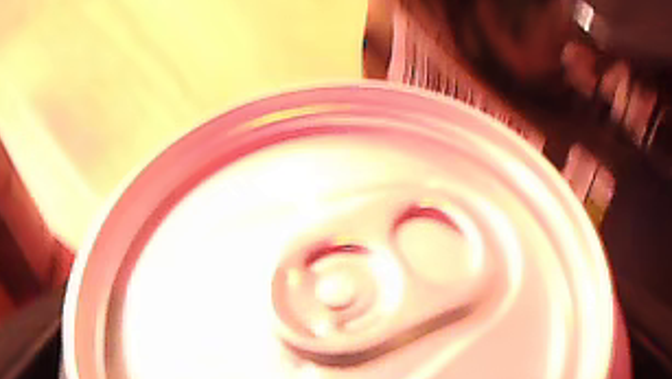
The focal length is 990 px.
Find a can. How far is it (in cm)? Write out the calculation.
Pixel: (346, 371)
Opposite edges: (64, 349), (627, 349)
Apparent span = 627 - 64 = 563 px
Real span ≈ 5.5 cm
Depth = focal length · real span / apparent span = 990 · 5.5 / 563 = 9.7 cm
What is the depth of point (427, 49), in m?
0.28
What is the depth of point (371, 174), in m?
0.11
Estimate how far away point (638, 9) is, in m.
0.21
